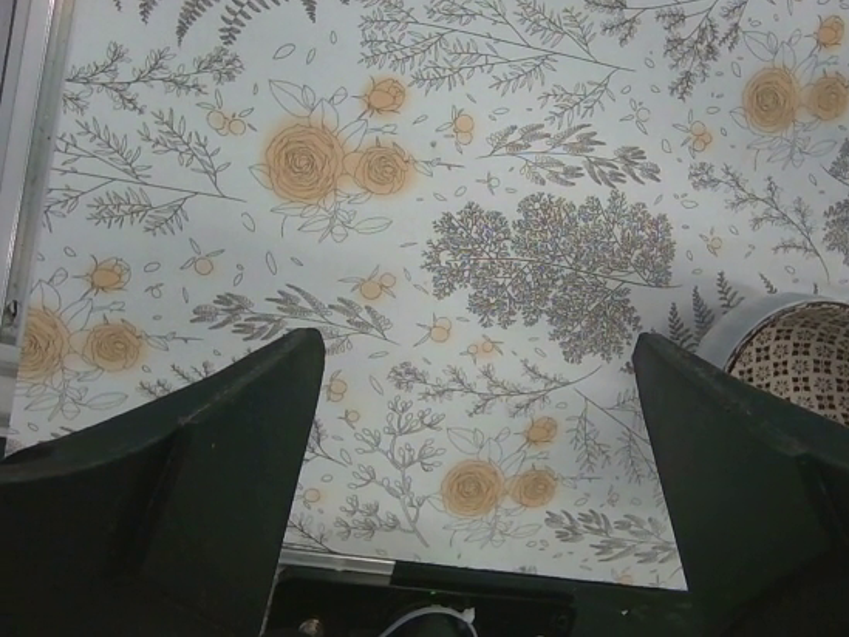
Q1. Left or right of the claw is the patterned bowl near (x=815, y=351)?
A1. right

Q2. how much further does the gripper need to advance to be level with the patterned bowl
Round it.
A2. around 12 cm

